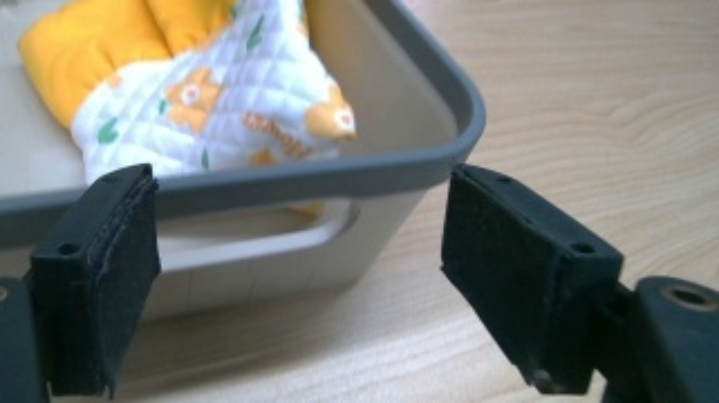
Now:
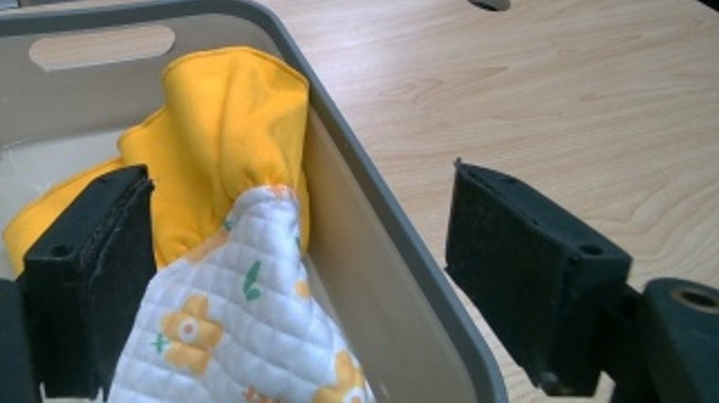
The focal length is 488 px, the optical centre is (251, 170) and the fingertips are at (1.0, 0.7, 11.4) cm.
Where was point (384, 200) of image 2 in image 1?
out of view
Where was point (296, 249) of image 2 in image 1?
[298, 7]
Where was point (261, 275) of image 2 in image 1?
[264, 25]
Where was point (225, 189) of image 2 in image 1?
out of view
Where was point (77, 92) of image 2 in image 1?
out of view
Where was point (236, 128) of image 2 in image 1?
out of view
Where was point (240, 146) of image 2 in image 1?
out of view
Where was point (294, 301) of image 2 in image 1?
[294, 38]
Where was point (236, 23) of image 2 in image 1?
out of view
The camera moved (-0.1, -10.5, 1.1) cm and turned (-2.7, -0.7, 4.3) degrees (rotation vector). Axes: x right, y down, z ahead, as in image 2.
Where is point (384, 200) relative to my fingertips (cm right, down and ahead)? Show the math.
Match in image 1: out of view, so can't triangulate
Estimated depth ≈ 20.0 cm
Right of the camera = (x - centre x) * depth / focal length = (384 - 251) * 20.0 / 488 = 5.5 cm
Down from the camera = (y - centre y) * depth / focal length = (200 - 170) * 20.0 / 488 = 1.2 cm
From the fingertips = (right, down, depth) - fingertips = (5.5, 1.2, 20.0) - (1.0, 0.7, 11.4) = (4.5, 0.5, 8.6) cm
If I closed now, would that point be between the fingertips? no
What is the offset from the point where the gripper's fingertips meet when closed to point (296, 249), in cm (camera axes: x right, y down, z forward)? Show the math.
Match in image 1: (298, 7)
Lens distortion: small
Without the rotation = (298, 7) rotated by (2.7, 0.7, -4.3) degrees = (291, -23)
Parallax in y = -23 - 249 = -272 px
Pixels from centre = -23 - 170 = -193 px
Depth = (focal length * move down - pixels from centre * move ahead) / parallax = (488 * (-10.5) - (-193) * 1.1) / (-272) = (-5124 - (-212.3)) / (-272) = -4911.7 / (-272) = 18.1 cm
Right of the camera = (x - centre x) * depth / focal length = (296 - 251) * 18.1 / 488 = 1.7 cm
Down from the camera = (y - centre y) * depth / focal length = (249 - 170) * 18.1 / 488 = 2.9 cm
From the fingertips = (right, down, depth) - fingertips = (1.7, 2.9, 18.1) - (1.0, 0.7, 11.4) = (0.7, 2.2, 6.7) cm
If I closed now, would that point be between the fingertips? no
